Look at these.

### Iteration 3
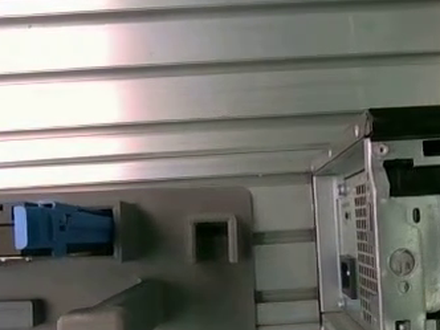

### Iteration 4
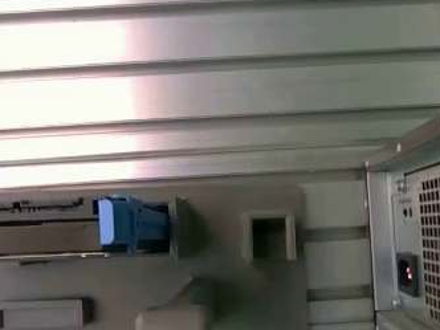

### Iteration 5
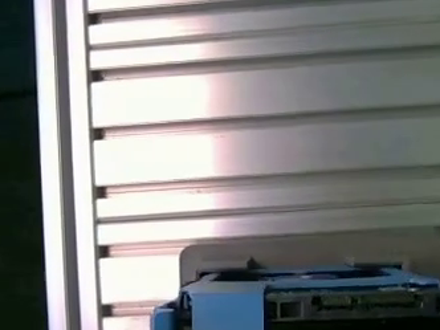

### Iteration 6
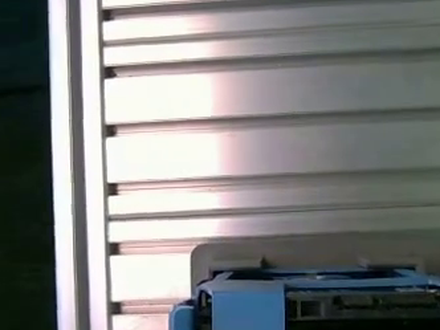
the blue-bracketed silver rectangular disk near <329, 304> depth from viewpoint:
0.185 meters
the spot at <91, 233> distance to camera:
0.357 meters
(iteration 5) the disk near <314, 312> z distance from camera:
0.185 meters
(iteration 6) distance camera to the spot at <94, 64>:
0.370 meters
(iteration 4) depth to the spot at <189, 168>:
0.357 meters
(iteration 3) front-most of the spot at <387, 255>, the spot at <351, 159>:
the spot at <387, 255>
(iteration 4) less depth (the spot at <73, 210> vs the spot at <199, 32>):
the spot at <73, 210>
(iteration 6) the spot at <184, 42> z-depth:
0.364 meters
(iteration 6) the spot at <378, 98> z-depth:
0.343 meters
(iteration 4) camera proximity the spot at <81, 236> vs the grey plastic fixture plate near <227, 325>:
the spot at <81, 236>
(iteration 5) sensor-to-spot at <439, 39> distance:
0.343 meters
